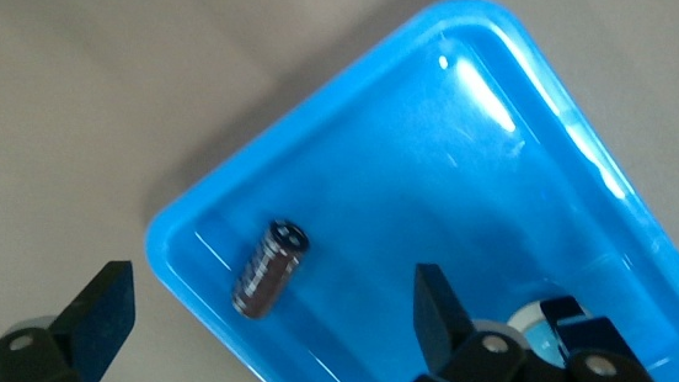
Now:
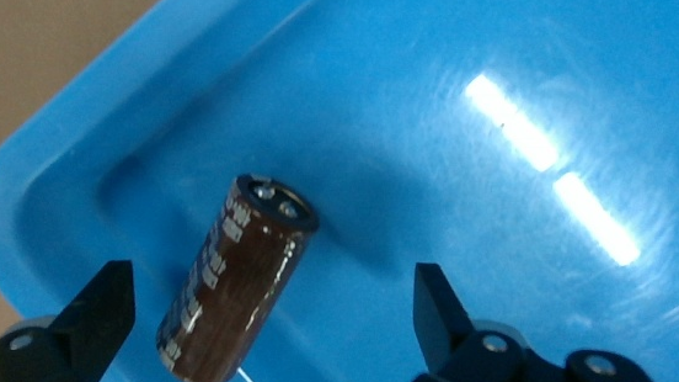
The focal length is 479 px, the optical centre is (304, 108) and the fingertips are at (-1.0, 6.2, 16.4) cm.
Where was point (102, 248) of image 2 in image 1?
[202, 255]
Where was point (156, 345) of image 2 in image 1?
[230, 300]
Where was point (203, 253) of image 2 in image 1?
[253, 260]
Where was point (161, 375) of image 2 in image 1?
[233, 313]
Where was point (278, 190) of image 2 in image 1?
[289, 227]
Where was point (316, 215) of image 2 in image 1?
[308, 239]
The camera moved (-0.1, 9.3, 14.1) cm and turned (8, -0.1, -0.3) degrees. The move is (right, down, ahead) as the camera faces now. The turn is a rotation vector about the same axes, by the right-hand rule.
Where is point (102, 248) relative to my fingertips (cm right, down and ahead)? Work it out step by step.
Same point in image 1: (202, 255)
Lens distortion: small
Without the rotation = (202, 255) rotated by (-8, 0.1, 0.3) degrees = (196, 331)
Shift in x = 196 - 102 = 94 px
Pixels from centre = 196 - 304 = -108 px
Depth = (focal length * move right - pixels from centre * move ahead) / shift = (479 * (-0.1) - (-108) * 14.1) / 94 = (-47.9 - (-1522.8)) / 94 = 1474.9 / 94 = 15.7 cm
Right of the camera = (x - centre x) * depth / focal length = (102 - 304) * 15.7 / 479 = -6.6 cm
Down from the camera = (y - centre y) * depth / focal length = (248 - 108) * 15.7 / 479 = 4.6 cm
From the fingertips = (right, down, depth) - fingertips = (-6.6, 4.6, 15.7) - (-1.0, 6.2, 16.4) = (-5.6, -1.6, -0.7) cm
Between the fingers? no
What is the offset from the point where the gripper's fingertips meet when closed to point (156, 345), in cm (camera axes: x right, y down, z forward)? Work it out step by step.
Same point in image 1: (230, 300)
Lens distortion: small
Without the rotation = (230, 300) rotated by (-8, 0.1, 0.3) degrees = (224, 382)
Shift in x = 224 - 156 = 68 px
Pixels from centre = 224 - 304 = -80 px
Depth = (focal length * move right - pixels from centre * move ahead) / shift = (479 * (-0.1) - (-80) * 14.1) / 68 = (-47.9 - (-1128)) / 68 = 1080.1 / 68 = 15.9 cm
Right of the camera = (x - centre x) * depth / focal length = (156 - 304) * 15.9 / 479 = -4.9 cm
Down from the camera = (y - centre y) * depth / focal length = (345 - 108) * 15.9 / 479 = 7.9 cm
From the fingertips = (right, down, depth) - fingertips = (-4.9, 7.9, 15.9) - (-1.0, 6.2, 16.4) = (-3.9, 1.7, -0.5) cm
Between the fingers? maybe
